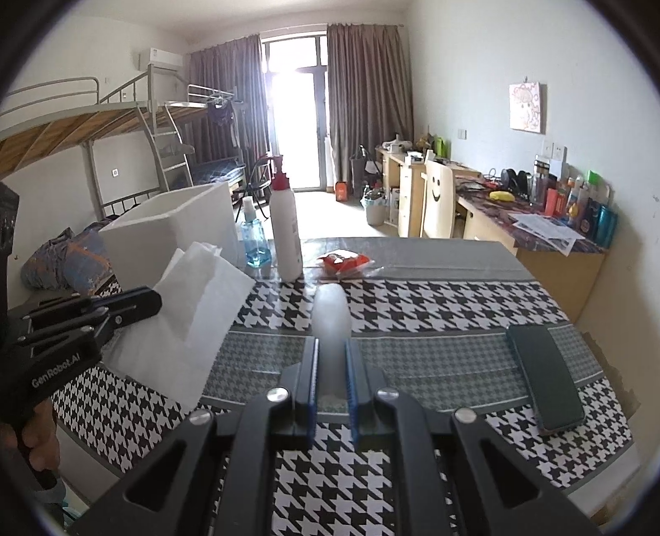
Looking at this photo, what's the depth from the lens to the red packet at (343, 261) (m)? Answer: The red packet at (343, 261) sits about 0.41 m away.
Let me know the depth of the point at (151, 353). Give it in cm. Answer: Estimated at 14 cm.
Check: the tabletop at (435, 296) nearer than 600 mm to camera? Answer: yes
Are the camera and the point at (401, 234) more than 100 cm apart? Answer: yes
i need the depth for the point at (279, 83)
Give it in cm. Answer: That's 305 cm.
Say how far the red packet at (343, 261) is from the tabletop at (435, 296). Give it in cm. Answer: 15 cm
